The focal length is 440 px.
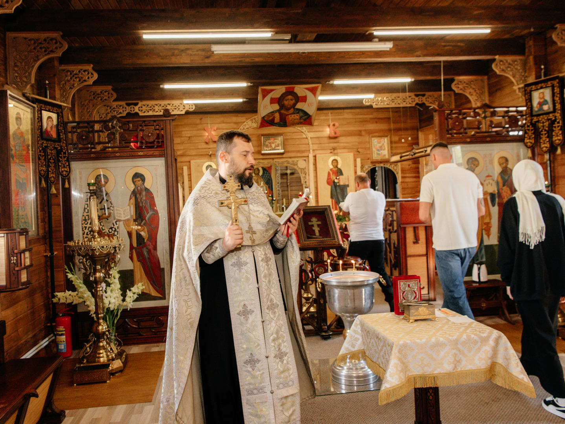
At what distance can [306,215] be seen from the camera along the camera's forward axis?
15.4 ft

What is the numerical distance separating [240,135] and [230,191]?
1.14ft

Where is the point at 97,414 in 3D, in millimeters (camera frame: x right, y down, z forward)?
(-1352, 1479, 3261)

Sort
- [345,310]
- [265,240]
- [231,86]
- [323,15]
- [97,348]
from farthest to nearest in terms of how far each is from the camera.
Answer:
[231,86] → [323,15] → [97,348] → [345,310] → [265,240]

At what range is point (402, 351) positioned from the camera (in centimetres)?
216

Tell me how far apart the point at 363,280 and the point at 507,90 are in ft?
18.1

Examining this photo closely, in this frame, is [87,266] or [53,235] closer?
[87,266]

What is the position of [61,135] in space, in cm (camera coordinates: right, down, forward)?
(-250, -87, 506)

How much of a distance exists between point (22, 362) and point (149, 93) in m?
6.40

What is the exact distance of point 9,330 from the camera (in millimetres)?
4134

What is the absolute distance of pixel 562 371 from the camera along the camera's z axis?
2.73 m

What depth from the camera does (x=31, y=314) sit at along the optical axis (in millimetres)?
4702

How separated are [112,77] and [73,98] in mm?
796

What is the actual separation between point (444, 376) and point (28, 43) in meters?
4.97

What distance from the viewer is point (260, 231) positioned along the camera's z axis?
2.42 m

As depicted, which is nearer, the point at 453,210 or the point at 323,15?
the point at 453,210

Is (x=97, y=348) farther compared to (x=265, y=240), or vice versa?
(x=97, y=348)

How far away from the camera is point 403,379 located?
2115mm

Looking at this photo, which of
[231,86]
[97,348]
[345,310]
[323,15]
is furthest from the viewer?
[231,86]

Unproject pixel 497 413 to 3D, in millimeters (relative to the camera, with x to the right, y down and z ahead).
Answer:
(1421, 1327, 2920)

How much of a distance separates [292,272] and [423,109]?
30.3 feet

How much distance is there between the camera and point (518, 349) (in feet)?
13.4

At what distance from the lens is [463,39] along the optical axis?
6568 millimetres
